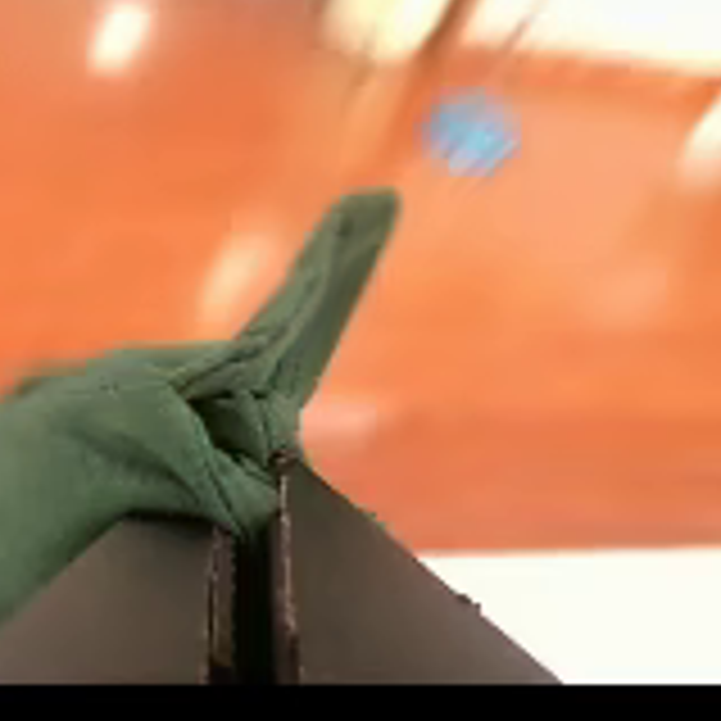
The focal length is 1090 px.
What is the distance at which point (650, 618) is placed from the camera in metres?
0.886

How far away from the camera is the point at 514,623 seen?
33.06 inches

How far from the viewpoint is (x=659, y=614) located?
2.925 ft

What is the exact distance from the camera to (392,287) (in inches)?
41.71

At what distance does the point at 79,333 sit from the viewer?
0.888m

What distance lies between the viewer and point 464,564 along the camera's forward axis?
0.857 m

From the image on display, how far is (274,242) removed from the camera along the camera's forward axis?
41.29 inches
